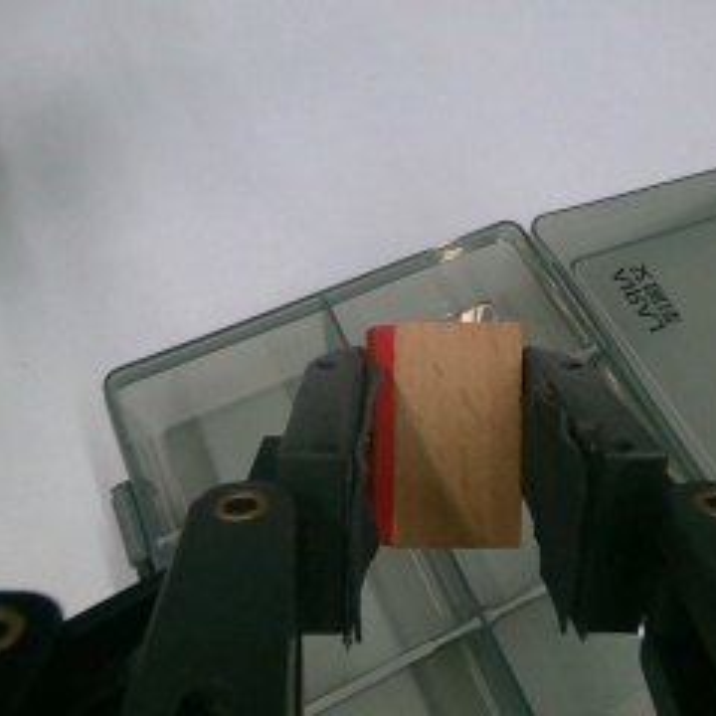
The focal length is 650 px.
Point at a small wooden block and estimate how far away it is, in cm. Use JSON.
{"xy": [446, 401], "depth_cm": 8.7}
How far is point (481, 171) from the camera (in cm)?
26.1
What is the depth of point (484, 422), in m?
0.088
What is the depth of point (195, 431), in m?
0.210
